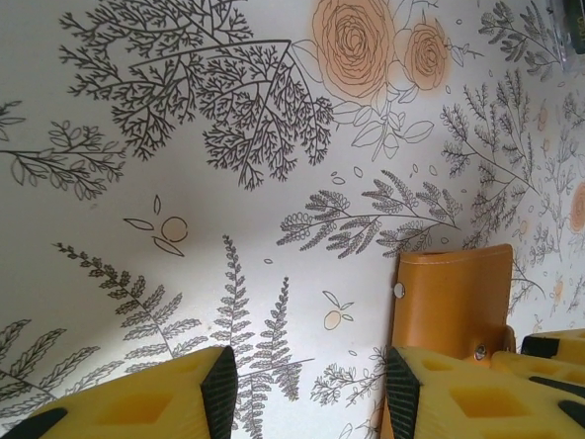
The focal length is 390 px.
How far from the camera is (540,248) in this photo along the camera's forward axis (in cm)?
25.7

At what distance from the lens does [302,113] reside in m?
0.128

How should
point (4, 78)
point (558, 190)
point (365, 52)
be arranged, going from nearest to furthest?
1. point (4, 78)
2. point (365, 52)
3. point (558, 190)

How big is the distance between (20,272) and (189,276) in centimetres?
4.0

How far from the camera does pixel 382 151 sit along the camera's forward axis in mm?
153

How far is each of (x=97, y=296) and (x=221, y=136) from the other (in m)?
0.054

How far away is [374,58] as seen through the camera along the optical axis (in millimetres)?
143

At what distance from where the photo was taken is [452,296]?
166 millimetres

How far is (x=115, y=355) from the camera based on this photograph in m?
0.104

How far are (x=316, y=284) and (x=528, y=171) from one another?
6.69 inches

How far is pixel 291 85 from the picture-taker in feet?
0.405

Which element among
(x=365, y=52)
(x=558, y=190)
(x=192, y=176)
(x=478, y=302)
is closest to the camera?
(x=192, y=176)

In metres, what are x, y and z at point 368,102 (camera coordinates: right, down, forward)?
(0.028, -0.044, 0.144)

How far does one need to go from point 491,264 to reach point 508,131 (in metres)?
0.079

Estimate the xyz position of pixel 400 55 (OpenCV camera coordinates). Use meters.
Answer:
(0.043, -0.065, 0.151)

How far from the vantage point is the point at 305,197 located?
0.133 m

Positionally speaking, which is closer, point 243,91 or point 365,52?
point 243,91

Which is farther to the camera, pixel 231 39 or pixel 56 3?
pixel 231 39

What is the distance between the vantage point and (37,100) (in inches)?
3.40

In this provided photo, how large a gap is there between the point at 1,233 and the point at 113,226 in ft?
0.074

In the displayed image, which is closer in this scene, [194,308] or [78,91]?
[78,91]

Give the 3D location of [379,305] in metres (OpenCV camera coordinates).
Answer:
(0.038, 0.037, 0.166)

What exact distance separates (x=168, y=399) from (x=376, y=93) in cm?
12.4
